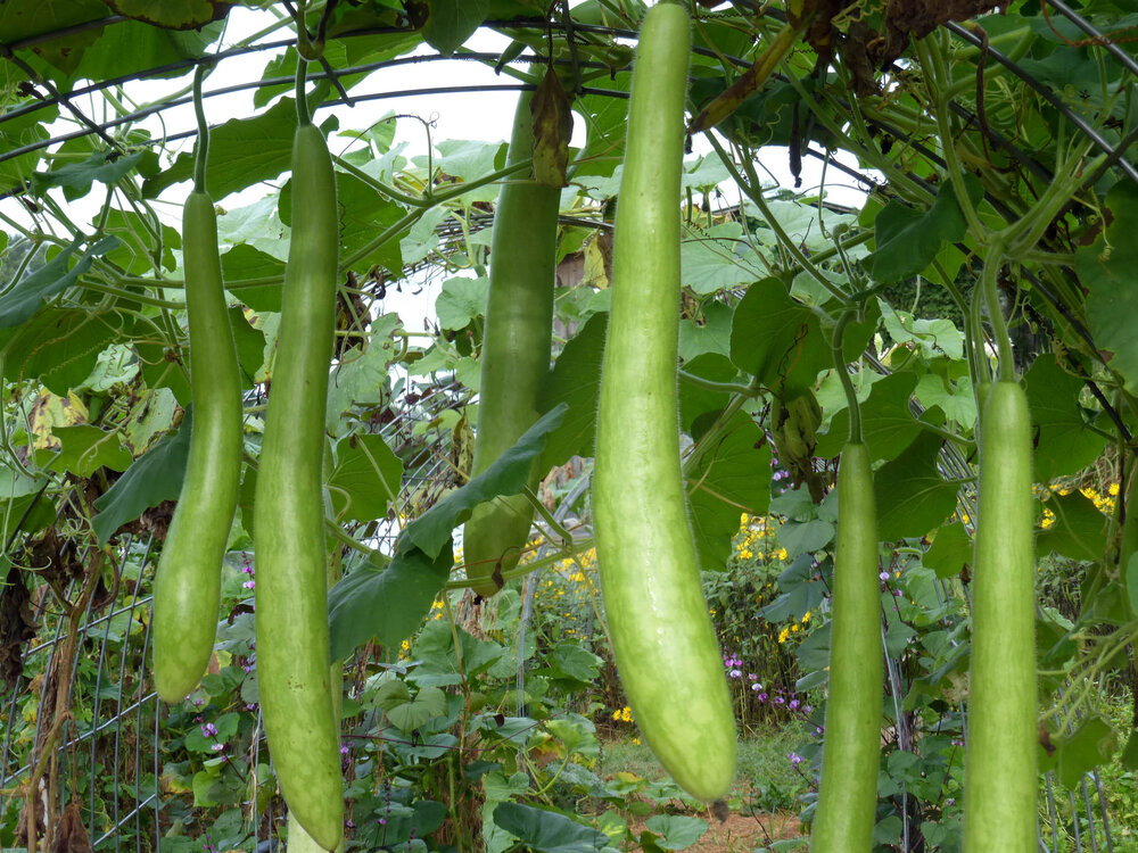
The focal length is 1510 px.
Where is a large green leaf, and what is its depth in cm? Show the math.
Location: (481, 488)
Opposite edges: (401, 551), (565, 411)
Size in pixels = sqrt((565 - 401)**2 + (551 - 411)**2) = 216 px
Physical size ~ 20.3 cm
Depth = focal length * physical size / size in pixels = 1510 * 20.3 / 216 = 141.9 cm
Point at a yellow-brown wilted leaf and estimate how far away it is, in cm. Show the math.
Location: (551, 131)
Opposite edges: (551, 68), (551, 185)
Size in pixels = 185 - 68 = 117 px
Physical size ~ 11.2 cm
Depth = focal length * physical size / size in pixels = 1510 * 11.2 / 117 = 144.5 cm
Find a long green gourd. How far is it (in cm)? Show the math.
Location: (207, 452)
Opposite edges: (184, 697), (203, 65)
Size in pixels = sqrt((203 - 184)**2 + (697 - 65)**2) = 632 px
Physical size ~ 49.3 cm
Depth = focal length * physical size / size in pixels = 1510 * 49.3 / 632 = 117.8 cm
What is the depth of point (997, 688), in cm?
112.8
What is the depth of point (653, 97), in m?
1.061
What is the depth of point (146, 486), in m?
1.598
